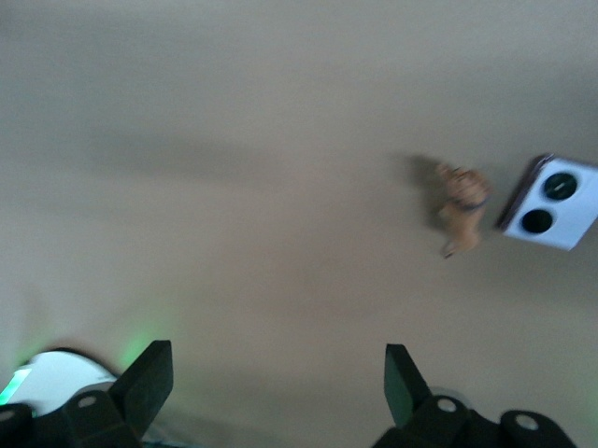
1. What depth does the camera see the lion at [462, 206] at (mm)? Use a full sentence.
The distance from the camera to the lion at [462, 206] is 307mm.
2. How far does the phone at [553, 201] lie from the point of view of this shot (mm)? Use a full sentence.
The phone at [553, 201] lies at roughly 342mm from the camera.
3. Any idea how far the phone at [553, 201] is from point [341, 222] (mm)? Use a full sentence.
The direct distance between the phone at [553, 201] and point [341, 222] works out to 206mm.
